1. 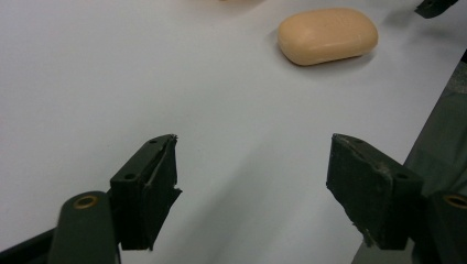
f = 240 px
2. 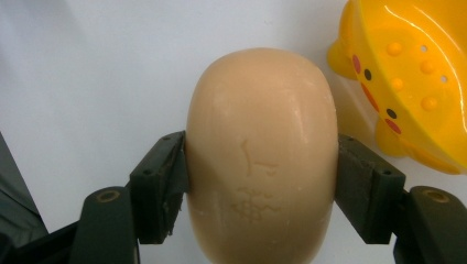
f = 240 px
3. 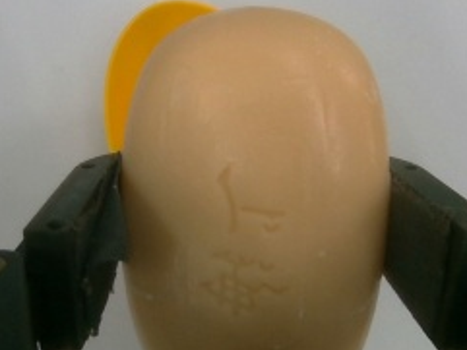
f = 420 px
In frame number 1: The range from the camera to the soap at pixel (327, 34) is 21cm.
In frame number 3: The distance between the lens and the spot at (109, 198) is 8cm.
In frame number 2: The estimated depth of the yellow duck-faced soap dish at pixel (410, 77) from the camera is 13cm.
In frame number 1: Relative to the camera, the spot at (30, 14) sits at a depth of 23cm.
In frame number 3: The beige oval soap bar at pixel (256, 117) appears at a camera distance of 7cm.
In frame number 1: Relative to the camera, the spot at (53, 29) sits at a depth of 22cm.
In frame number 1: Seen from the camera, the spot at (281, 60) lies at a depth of 23cm.
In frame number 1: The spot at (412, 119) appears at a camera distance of 20cm.
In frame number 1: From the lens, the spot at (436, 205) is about 6cm away.
